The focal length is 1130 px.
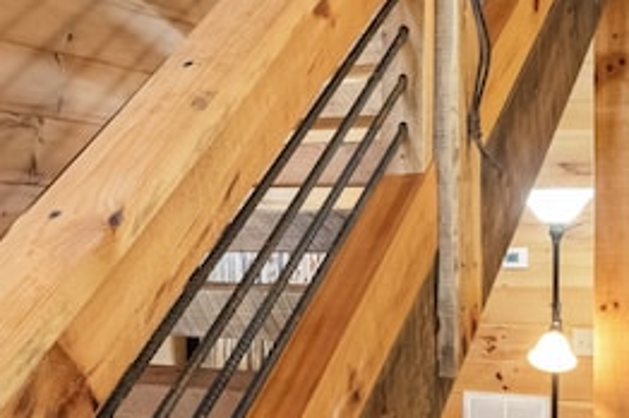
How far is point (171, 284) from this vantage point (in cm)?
102

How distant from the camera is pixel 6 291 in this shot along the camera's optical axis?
838 mm

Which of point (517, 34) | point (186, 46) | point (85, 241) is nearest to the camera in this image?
point (85, 241)

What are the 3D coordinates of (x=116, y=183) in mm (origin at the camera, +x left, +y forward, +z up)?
(168, 952, 22)

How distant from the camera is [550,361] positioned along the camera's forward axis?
4187 mm

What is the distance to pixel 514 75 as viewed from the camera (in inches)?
89.2

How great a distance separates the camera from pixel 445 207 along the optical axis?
5.78 ft

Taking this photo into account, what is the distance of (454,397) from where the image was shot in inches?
205

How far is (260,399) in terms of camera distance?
1.41m

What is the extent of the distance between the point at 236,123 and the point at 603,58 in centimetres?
301

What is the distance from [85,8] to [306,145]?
0.64 metres

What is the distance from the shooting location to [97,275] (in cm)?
89

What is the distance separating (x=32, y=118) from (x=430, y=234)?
3.68 feet

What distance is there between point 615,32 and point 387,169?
2357mm

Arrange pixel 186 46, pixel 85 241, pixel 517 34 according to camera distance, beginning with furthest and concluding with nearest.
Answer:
pixel 517 34, pixel 186 46, pixel 85 241

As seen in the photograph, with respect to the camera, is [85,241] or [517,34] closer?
[85,241]

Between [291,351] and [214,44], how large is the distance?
0.48 metres

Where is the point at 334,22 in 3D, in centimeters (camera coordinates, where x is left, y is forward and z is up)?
(-2, 135, 22)

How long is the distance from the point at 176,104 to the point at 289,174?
1.76m

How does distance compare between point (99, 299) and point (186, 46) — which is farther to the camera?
point (186, 46)

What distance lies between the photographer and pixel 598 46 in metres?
3.92

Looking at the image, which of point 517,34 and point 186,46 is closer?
point 186,46

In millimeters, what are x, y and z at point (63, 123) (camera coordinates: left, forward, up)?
(583, 2603, 198)
